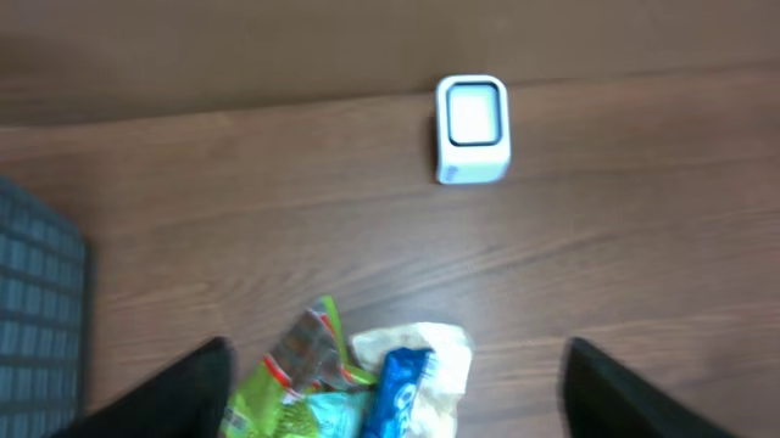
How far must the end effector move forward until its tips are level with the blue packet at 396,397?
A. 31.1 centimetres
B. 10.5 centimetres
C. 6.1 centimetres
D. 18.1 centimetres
D
